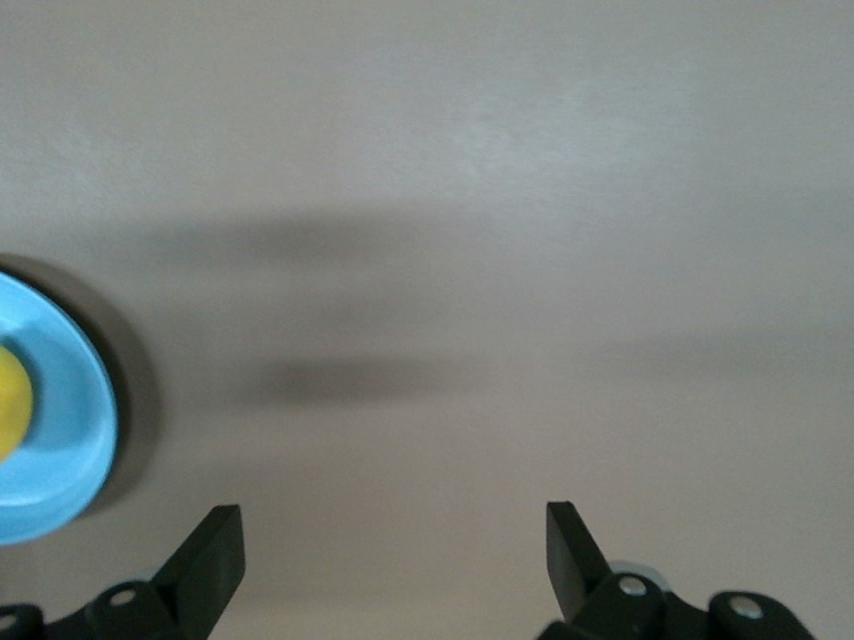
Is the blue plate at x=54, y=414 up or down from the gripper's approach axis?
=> Down.
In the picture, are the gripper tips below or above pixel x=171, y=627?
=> Above.
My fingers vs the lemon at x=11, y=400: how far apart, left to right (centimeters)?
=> 25.6 cm to the left.
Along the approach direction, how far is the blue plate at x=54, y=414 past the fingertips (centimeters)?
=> Approximately 19.1 cm.
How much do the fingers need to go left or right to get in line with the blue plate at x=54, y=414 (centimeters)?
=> 24.8 cm to the left.
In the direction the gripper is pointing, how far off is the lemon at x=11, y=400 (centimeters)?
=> Approximately 16.6 cm.
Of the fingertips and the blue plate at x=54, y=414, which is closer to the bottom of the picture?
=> The fingertips.
